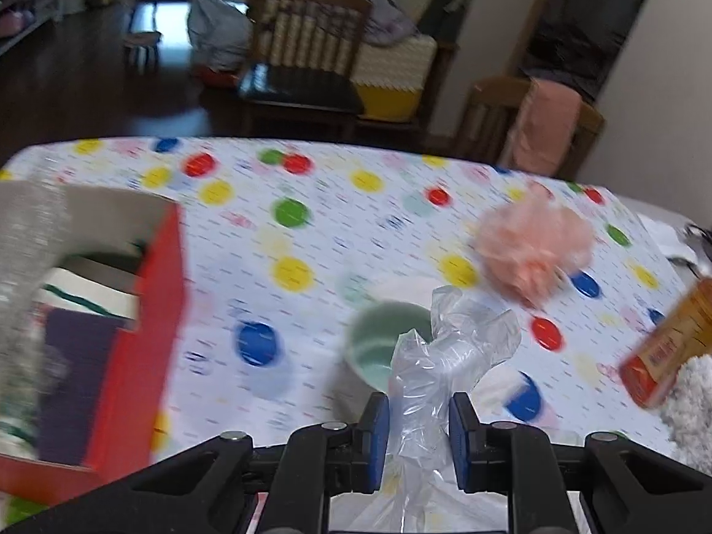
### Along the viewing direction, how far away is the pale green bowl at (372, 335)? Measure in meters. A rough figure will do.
0.35 meters

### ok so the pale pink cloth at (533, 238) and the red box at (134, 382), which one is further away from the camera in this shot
The pale pink cloth

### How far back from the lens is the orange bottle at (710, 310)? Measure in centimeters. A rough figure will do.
36 centimeters

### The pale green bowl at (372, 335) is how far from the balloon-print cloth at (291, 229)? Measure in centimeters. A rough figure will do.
19 centimeters

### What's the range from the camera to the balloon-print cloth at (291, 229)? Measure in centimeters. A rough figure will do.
47 centimeters

